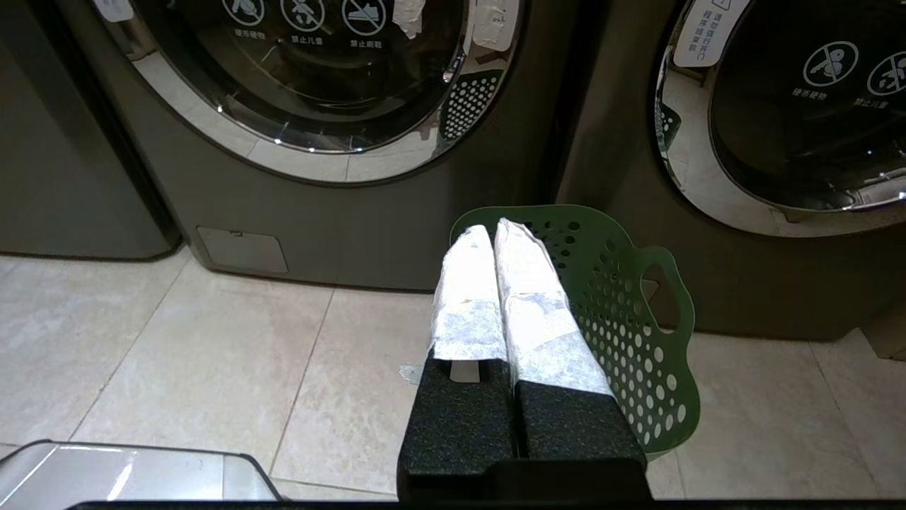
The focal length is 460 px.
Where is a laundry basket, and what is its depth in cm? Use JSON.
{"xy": [602, 264], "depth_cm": 75.3}
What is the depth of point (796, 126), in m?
0.612
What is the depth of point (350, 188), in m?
0.777
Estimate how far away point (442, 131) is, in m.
0.692
